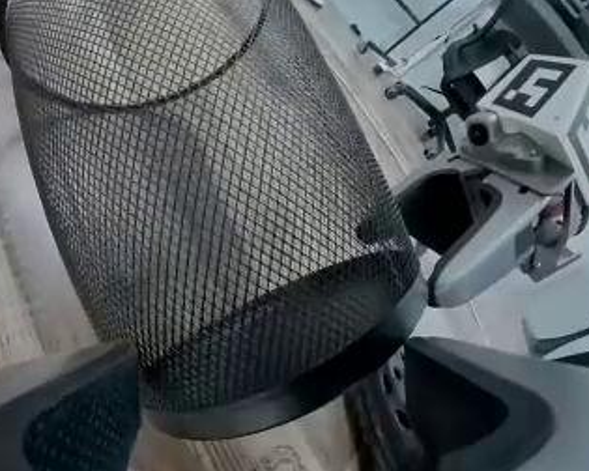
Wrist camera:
Prompt: Range to pixel x=300, y=464?
Response: 248 millimeters

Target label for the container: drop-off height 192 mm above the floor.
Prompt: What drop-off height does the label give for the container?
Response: 192 mm

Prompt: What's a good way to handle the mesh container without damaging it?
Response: Grip it gently by a rim

Prompt: Which is farther away in this picture, the spot @ x=387, y=447 or pixel x=432, y=58?
Response: Pixel x=432, y=58

Prompt: How far does the camera sit from pixel x=485, y=320?
Response: 881 millimeters

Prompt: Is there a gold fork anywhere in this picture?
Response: No, there is no gold fork in view.

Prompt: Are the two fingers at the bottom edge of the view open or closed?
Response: Open, spread apart

